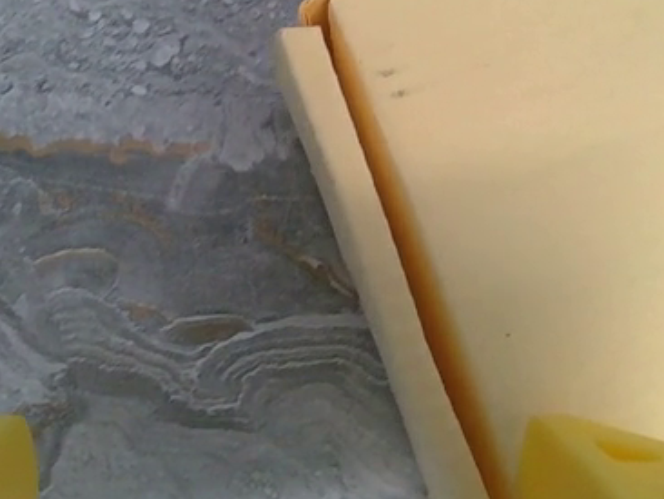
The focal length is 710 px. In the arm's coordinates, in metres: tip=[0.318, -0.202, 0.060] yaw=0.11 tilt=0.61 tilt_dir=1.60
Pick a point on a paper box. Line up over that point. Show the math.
Paper box: at (621, 149)
Spot straight below the gripper: (263, 407)
Error right in the image ≈ 0.053 m
Error up in the image ≈ 0.042 m
Image right, in the arm's axes = (cos(yaw), sin(yaw)) = (cos(0.11), sin(0.11)) = (0.994, 0.110)
Image up, in the arm's axes = (-sin(yaw), cos(yaw)) = (-0.110, 0.994)
Move = error right × image right + error up × image up = 0.053 × (0.994, 0.110) + 0.042 × (-0.110, 0.994) = (0.048, 0.048) m
Target = tip + move = (0.318, -0.202) + (0.048, 0.048) = (0.366, -0.154) m
Length of the move = √(0.048² + 0.048²) = 0.068 m
Lined up before the move (within 0.02 m)? 0.068 ≥ 0.02, so no
